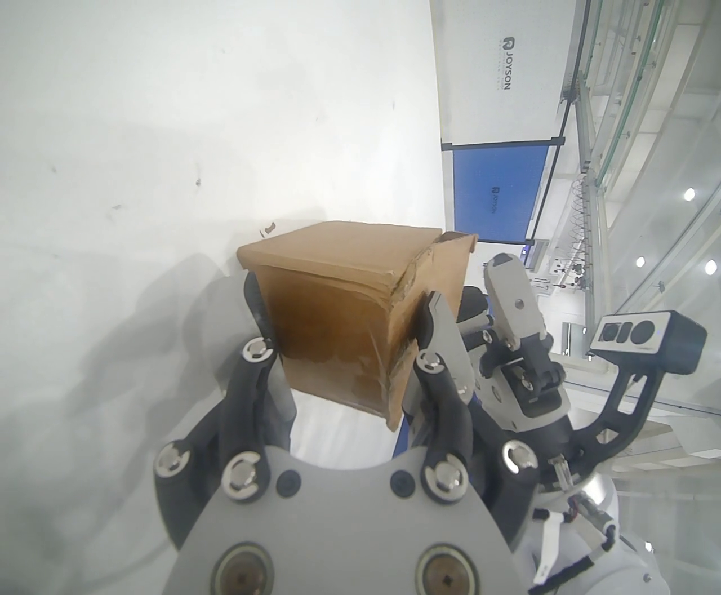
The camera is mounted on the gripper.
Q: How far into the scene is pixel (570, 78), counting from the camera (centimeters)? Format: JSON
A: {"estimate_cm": 214.1}
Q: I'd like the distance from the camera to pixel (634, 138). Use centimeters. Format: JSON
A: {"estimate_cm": 373.8}
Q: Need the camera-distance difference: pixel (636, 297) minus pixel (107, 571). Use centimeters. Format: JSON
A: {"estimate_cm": 436.7}
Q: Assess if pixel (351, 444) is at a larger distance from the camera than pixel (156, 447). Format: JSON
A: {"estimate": true}
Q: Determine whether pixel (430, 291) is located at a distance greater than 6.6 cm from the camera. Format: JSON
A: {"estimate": true}
